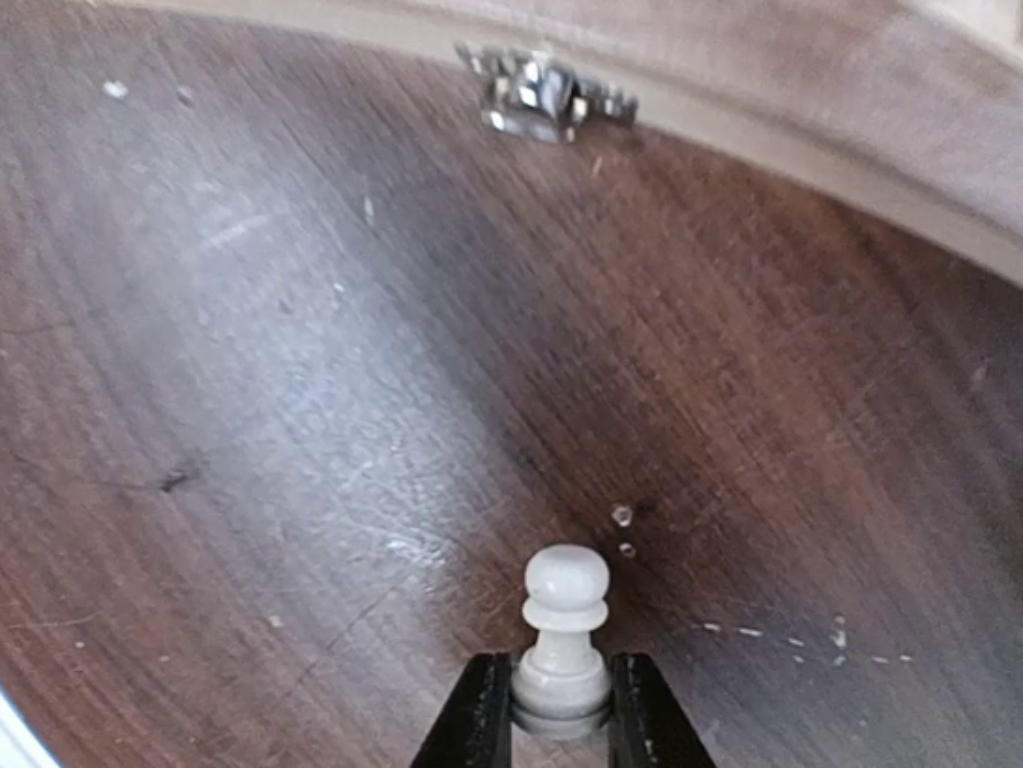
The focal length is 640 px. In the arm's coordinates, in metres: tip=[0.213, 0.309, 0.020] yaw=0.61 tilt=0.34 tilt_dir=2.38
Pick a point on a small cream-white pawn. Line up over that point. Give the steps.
Small cream-white pawn: at (561, 679)
Spot straight below the gripper: (561, 685)
Gap right in the picture ≈ 0.001 m
Gap up in the picture ≈ 0.008 m
Picture right, in the arm's axes = (cos(yaw), sin(yaw)) = (cos(0.61), sin(0.61)) = (0.820, 0.573)
Picture up, in the arm's axes = (-sin(yaw), cos(yaw)) = (-0.573, 0.820)
Move = gap right × picture right + gap up × picture up = 0.001 × (0.820, 0.573) + 0.008 × (-0.573, 0.820) = (-0.004, 0.007) m
Goal = tip + move = (0.213, 0.309) + (-0.004, 0.007) = (0.209, 0.316) m
Length of the move = √((-0.004)² + 0.007²) = 0.008 m
Lined up to begin with (within 0.02 m)? 0.008 < 0.02, so yes
